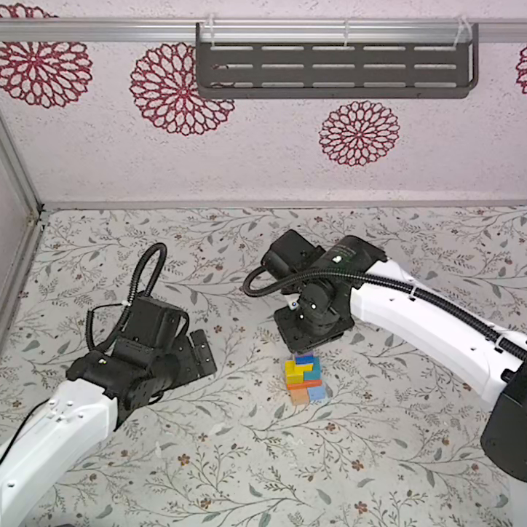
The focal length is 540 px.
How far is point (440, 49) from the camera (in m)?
0.991
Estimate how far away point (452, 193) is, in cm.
128.0
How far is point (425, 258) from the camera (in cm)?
115.2
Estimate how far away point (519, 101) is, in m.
1.085
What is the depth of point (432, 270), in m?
1.130
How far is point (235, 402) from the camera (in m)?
0.937
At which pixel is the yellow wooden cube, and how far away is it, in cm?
(291, 365), 89.7 cm
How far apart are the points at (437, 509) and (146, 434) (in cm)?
47.6
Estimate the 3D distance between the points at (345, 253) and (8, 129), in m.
0.833
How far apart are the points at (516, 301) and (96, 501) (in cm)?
84.4
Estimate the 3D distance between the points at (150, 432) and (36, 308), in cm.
36.0
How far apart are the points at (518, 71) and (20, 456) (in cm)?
104.4
